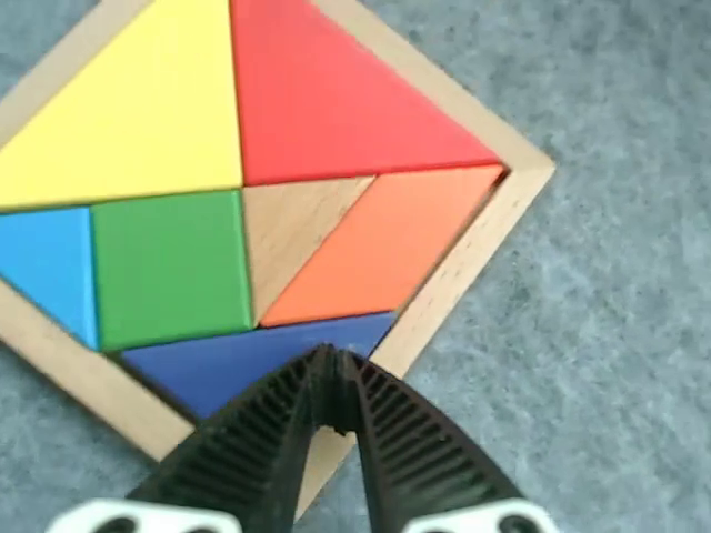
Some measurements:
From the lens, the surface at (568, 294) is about five inches away.
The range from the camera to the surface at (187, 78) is five inches.
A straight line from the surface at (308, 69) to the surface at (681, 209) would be four inches long.
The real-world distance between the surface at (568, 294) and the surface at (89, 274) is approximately five inches.
